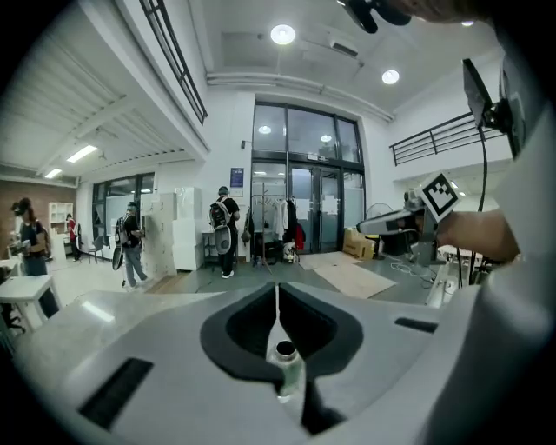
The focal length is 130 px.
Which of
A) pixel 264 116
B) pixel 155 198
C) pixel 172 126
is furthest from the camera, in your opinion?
pixel 264 116

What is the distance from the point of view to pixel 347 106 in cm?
328.2

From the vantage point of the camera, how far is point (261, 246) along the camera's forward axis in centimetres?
283.3

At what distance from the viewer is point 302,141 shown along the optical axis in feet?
11.055

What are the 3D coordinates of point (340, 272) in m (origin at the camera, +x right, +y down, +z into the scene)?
(1.239, 1.013, 2.283)

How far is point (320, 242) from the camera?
3545mm

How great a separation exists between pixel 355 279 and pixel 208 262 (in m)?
2.994

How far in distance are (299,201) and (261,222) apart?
1166 mm

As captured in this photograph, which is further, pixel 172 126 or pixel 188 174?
pixel 188 174

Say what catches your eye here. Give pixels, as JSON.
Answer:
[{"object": "cup", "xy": [286, 369]}]

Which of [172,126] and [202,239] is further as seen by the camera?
[202,239]

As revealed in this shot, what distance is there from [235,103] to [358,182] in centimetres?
431.2

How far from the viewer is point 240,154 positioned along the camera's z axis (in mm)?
2804

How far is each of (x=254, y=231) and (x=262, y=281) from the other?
133.1 cm

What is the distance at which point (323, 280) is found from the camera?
6.703 feet

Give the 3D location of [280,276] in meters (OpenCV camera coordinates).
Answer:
(0.063, 1.014, 2.227)

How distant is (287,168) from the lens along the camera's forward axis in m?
3.267

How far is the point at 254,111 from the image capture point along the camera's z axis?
296.9cm
